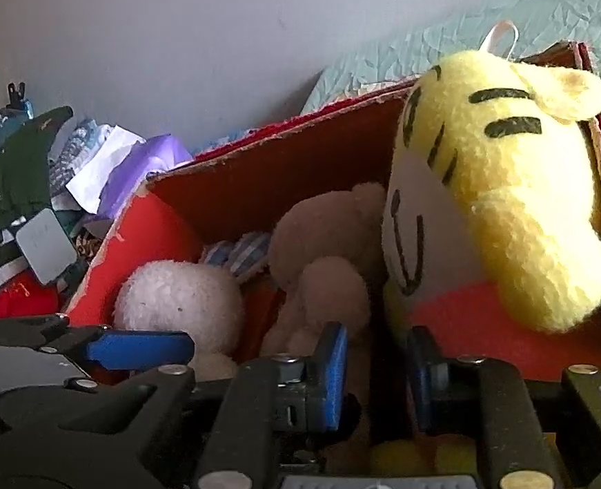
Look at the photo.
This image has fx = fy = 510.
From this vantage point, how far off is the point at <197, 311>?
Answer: 26.8 centimeters
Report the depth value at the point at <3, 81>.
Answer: 88.0 centimeters
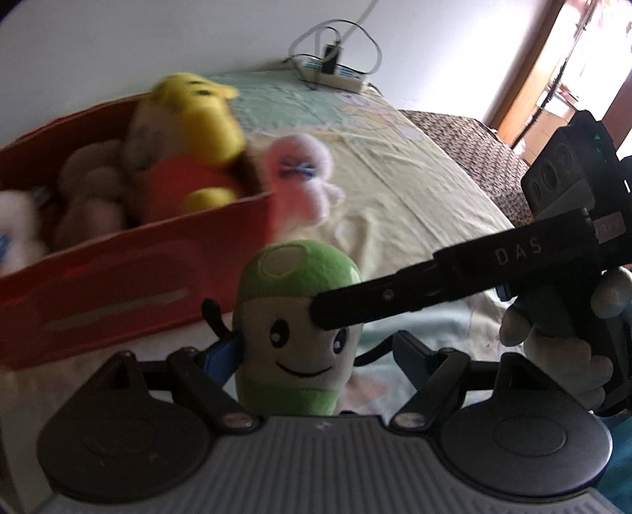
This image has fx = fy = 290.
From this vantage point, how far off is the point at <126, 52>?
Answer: 38.7 centimeters
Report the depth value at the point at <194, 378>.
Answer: 7.4 centimeters
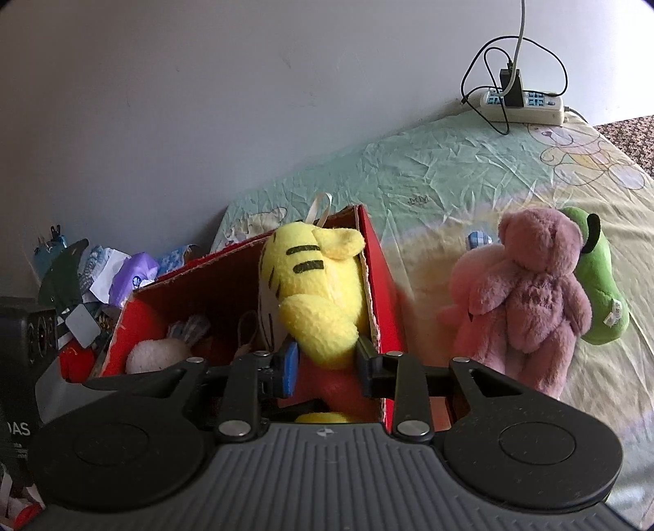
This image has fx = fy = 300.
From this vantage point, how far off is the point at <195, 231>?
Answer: 73.5 centimeters
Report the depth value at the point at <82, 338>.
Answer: 46.6 centimeters
